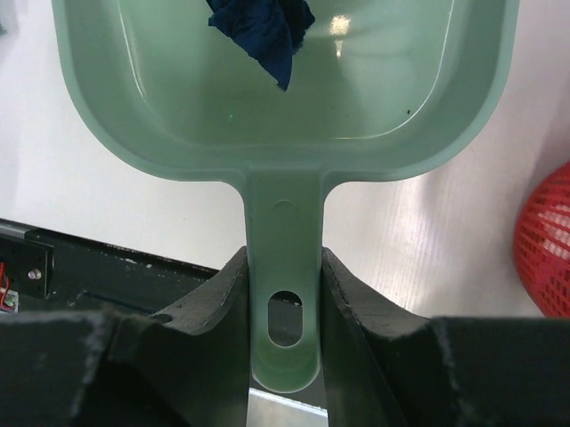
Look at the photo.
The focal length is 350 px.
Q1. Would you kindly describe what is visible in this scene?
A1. A dark gripper holds a green, pan-shaped object by its handle, with a crumpled dark blue piece of cloth-like material lying in it. Below is a pale surface, with a red, textured, rounded object at the right edge. A dark strip with some metal hardware and a few wires is visible at the lower left.

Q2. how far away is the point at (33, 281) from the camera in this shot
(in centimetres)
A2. 44.0 cm.

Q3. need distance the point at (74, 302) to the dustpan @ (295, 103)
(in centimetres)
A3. 43.1 cm.

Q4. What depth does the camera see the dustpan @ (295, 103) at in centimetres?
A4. 14.2 cm.

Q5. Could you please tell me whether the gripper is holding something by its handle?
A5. Yes, it is.

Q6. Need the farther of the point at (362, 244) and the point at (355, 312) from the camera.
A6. The point at (362, 244).

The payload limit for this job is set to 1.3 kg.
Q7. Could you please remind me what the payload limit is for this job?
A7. 1.3 kg

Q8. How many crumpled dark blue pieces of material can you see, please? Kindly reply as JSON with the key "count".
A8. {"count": 1}

